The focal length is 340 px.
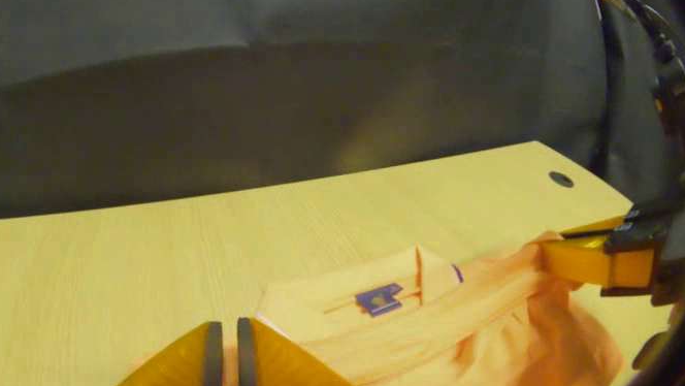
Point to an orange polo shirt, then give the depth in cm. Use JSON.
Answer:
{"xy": [473, 353], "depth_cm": 20.9}

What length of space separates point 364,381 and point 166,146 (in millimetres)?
325

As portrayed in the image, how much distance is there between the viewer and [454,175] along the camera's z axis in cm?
46.7

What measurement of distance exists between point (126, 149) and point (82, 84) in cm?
9.9

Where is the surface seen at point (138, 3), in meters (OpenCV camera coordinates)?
(-0.183, -0.218, 0.229)

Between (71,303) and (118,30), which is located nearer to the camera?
(71,303)

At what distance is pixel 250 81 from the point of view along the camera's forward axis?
0.33 m

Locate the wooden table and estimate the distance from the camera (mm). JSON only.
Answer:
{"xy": [60, 312], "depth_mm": 178}

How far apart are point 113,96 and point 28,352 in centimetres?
29.7

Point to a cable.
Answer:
(674, 95)

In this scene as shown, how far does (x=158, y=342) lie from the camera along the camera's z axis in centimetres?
19.0

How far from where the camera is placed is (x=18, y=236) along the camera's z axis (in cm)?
22.5

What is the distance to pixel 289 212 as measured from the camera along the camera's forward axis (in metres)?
0.35

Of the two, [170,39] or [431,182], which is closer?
[170,39]

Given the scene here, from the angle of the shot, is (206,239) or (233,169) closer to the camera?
(206,239)

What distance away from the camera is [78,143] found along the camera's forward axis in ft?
0.89

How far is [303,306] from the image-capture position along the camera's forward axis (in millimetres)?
241

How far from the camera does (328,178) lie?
421 millimetres

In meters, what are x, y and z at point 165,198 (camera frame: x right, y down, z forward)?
(-0.212, 0.010, 0.358)

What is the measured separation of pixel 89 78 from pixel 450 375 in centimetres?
44.4
